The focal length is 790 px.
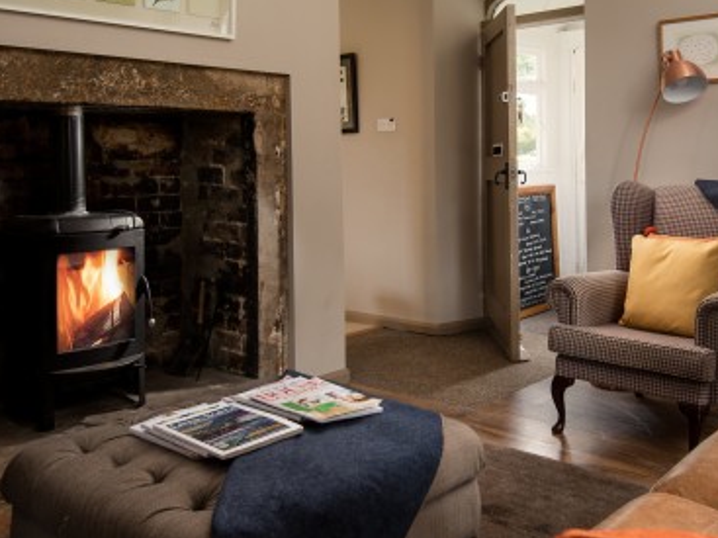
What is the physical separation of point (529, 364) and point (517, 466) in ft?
5.12

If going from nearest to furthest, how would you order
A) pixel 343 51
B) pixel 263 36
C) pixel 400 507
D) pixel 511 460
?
1. pixel 400 507
2. pixel 511 460
3. pixel 263 36
4. pixel 343 51

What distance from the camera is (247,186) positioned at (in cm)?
382

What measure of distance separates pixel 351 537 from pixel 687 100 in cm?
290

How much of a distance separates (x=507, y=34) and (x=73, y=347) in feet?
8.91

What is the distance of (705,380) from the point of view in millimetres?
2758

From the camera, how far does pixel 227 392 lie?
3606mm

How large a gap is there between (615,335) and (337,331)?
1524mm

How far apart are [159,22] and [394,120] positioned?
2306 millimetres

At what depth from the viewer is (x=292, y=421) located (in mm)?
2127

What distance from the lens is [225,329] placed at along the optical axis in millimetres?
4039

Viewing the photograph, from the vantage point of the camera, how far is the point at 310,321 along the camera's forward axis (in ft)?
13.0

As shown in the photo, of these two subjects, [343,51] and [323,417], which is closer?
[323,417]

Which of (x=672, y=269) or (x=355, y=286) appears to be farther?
(x=355, y=286)

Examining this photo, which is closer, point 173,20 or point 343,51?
point 173,20

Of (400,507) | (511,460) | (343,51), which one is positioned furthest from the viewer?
(343,51)

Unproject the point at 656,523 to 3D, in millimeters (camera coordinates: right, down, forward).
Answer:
(554, 474, 1438)

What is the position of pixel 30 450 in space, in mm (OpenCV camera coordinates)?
(-790, 441, 2162)

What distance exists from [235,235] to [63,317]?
917 millimetres

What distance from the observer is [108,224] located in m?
3.27

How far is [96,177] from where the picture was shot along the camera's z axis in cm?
390

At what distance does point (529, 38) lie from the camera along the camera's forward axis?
624cm

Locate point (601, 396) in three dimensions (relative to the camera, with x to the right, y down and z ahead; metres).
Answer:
(1.17, 0.62, 3.73)
